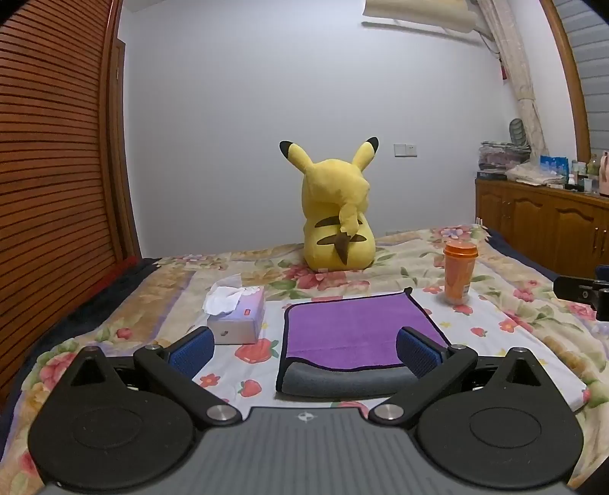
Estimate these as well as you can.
Question: Based on this photo, what's the distance between the surface at [188, 161] and the surface at [502, 257]?
Answer: Estimated: 1.859 metres.

Question: Find the purple towel. Give the pixel, then the depth in m.
Answer: [353, 327], 0.535 metres

Question: Does the photo show an orange lidded cup? Return a boolean.
Answer: true

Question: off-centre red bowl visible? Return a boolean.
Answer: false

